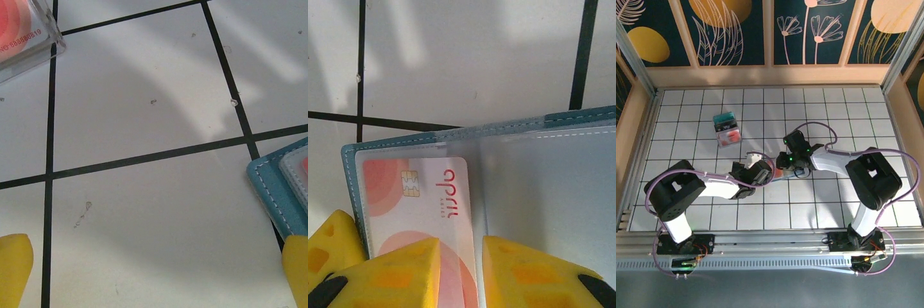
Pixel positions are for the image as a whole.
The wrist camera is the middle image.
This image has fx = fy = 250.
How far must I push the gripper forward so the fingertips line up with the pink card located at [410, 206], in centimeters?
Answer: Only counting the approach direction, the pink card located at [410, 206] is forward of the fingertip plane by 2.4 centimeters.
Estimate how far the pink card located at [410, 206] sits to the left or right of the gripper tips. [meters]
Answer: The side-to-side move that centers the gripper on the pink card located at [410, 206] is 0.022 meters left.
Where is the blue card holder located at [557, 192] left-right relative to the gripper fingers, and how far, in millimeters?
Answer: The lateral shift required before the jaws line up with the blue card holder located at [557, 192] is 33 millimeters right.
